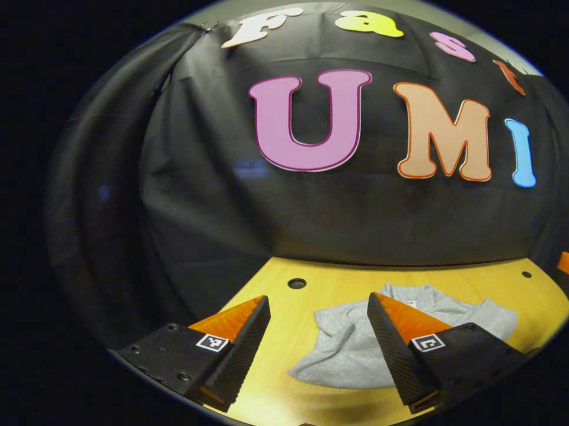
closer to camera (the grey sweatshirt at (351, 349) vs the surface at (403, 100)): The grey sweatshirt at (351, 349).
farther one between the surface at (179, 309) and the surface at (462, 240): The surface at (179, 309).
nearest pick (the surface at (264, 230), the surface at (233, 135)): The surface at (233, 135).
depth to the surface at (249, 256): 21.7 inches.
distance from camera to the surface at (166, 210): 19.7 inches.
